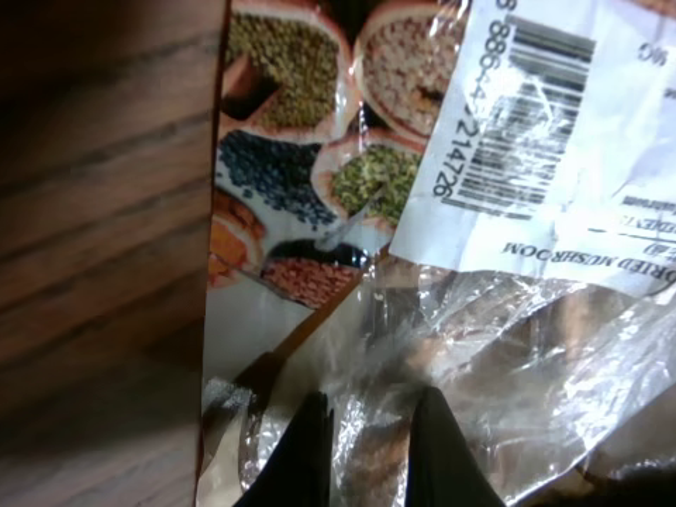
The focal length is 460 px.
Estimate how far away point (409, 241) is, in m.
0.074
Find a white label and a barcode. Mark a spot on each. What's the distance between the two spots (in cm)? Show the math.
White label: at (589, 166), depth ~ 7.3 cm
Barcode: at (530, 124), depth ~ 6.8 cm
Gap across the image ~ 1.3 cm
Depth gap = 7.3 - 6.8 = 0.5 cm
Straight-line distance = sqrt(gap across the image**2 + depth gap**2) = sqrt(1.3**2 + 0.5**2) = 1.4 cm
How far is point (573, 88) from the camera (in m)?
0.067
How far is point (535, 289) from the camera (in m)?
0.088
